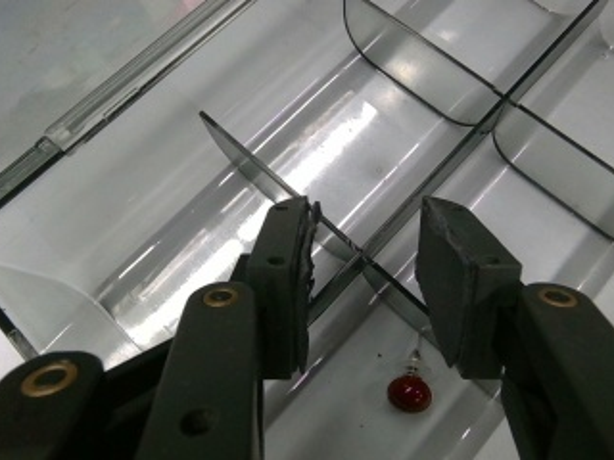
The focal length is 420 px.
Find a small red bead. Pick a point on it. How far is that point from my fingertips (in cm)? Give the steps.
Where the fingertips would meet: at (373, 237), depth ≈ 11.2 cm
Small red bead: at (407, 390), depth ≈ 10.4 cm
Ahead = object depth − fingertip depth = 10.4 − 11.2 = -0.8 cm
Right of the fingertips ≈ 0.8 cm
Down from the fingertips ≈ 3.8 cm
Straight-line distance = √(ahead² + right² + down²) = √((-0.8)² + 0.8² + 3.8²) = 4.0 cm
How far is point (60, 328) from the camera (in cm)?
12.3
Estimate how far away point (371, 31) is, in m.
0.133
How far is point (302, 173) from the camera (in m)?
0.135
